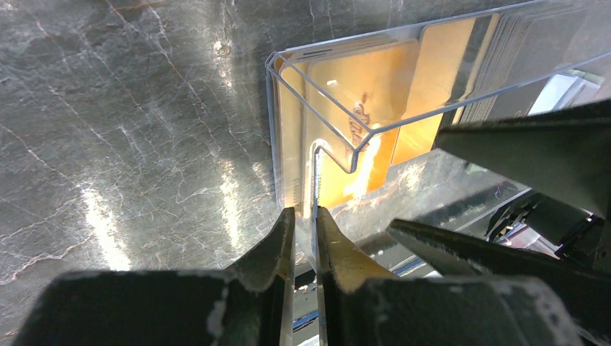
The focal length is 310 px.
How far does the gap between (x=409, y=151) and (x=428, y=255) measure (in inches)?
4.17

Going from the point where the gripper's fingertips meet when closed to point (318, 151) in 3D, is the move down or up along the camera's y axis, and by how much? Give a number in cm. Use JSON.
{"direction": "up", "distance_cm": 2.9}

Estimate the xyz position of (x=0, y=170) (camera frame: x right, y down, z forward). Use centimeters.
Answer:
(-9.9, -0.1, 9.9)

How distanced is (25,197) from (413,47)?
171 mm

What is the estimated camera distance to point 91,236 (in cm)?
13.0

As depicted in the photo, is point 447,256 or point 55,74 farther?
point 447,256

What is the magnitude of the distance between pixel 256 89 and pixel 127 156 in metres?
0.06

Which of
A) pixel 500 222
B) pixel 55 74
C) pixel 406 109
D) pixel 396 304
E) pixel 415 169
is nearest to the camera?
pixel 396 304

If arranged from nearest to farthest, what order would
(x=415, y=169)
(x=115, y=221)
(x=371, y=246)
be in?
1. (x=115, y=221)
2. (x=415, y=169)
3. (x=371, y=246)

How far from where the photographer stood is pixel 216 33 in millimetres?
106

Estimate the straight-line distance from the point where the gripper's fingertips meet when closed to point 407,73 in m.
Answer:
0.09

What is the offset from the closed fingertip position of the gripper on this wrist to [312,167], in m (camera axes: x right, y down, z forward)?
(0.003, -0.022, 0.017)

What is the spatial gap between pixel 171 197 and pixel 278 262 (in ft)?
0.26

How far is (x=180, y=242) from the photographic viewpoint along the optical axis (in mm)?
159

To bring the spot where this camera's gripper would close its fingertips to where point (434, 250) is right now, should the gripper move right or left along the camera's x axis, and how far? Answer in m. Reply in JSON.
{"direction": "right", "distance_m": 0.048}

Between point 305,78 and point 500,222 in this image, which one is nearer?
point 305,78

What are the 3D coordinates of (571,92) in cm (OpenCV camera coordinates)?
(24.9, -7.8, 29.6)

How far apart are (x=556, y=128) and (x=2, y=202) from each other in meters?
0.19

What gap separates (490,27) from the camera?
0.17 meters

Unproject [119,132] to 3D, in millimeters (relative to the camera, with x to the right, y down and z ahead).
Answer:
(-68, -15, 110)

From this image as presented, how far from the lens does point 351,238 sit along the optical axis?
0.26 meters

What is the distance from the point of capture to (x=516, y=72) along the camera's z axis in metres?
0.22

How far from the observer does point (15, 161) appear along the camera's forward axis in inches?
3.90

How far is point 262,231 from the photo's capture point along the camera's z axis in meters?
0.19

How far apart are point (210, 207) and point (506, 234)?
1.576ft

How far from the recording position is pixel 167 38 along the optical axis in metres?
0.10

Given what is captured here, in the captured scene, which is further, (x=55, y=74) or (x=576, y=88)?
(x=576, y=88)
